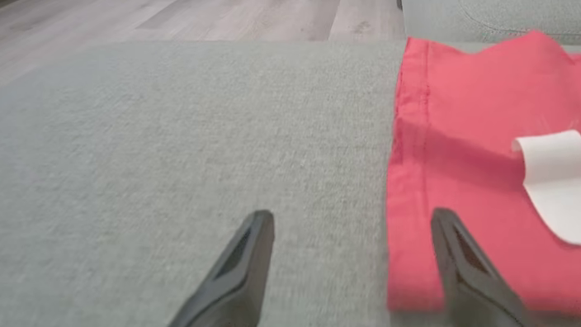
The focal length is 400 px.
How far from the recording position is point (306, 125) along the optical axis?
235mm

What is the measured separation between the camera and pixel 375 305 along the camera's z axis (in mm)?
139

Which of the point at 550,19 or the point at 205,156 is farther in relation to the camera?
the point at 550,19

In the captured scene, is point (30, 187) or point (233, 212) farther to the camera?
point (30, 187)

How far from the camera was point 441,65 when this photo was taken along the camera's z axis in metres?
0.265

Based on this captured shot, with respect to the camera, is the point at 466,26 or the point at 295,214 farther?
the point at 466,26

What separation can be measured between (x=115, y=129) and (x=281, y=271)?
0.498ft

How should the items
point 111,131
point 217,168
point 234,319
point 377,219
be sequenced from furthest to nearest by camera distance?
1. point 111,131
2. point 217,168
3. point 377,219
4. point 234,319

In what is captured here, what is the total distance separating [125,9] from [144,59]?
5.344 ft

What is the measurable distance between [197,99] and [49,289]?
0.477ft

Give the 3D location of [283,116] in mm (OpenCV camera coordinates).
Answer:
(-3, -27, 245)

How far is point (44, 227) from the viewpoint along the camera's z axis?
0.194m

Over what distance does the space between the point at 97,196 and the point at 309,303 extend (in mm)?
121

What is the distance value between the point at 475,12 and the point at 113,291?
55.9 cm

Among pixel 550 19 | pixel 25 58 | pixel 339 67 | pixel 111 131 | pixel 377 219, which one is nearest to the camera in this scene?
pixel 377 219

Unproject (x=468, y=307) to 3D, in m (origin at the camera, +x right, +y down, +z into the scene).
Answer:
(0.037, 0.030, 0.077)

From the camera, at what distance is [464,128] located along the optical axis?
19.9 cm

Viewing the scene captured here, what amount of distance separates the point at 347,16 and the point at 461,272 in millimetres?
1613

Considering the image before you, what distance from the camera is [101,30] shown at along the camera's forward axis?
1.579 meters

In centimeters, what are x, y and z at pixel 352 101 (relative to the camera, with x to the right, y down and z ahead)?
(3.9, -3.8, 25.1)

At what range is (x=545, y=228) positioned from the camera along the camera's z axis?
0.148m

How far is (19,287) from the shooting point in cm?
16.8

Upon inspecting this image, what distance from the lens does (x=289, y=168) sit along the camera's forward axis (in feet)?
0.673
